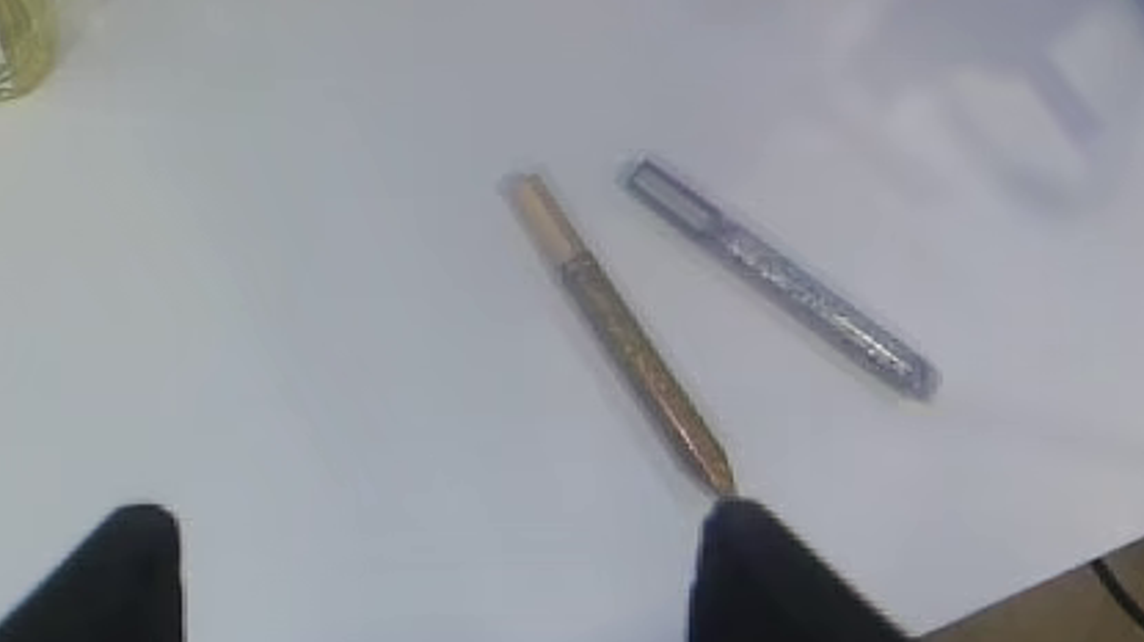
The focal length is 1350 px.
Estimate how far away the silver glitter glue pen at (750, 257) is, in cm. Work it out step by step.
Real size ~ 12.9 cm
Opposite edges: (631, 169), (933, 391)
Apparent size = sqrt((933 - 631)**2 + (391 - 169)**2) = 375 px
Distance = focal length * real size / apparent size = 1350 * 12.9 / 375 = 46.4 cm
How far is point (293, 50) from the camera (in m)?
0.470
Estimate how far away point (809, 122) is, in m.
0.493
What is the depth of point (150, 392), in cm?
44.0
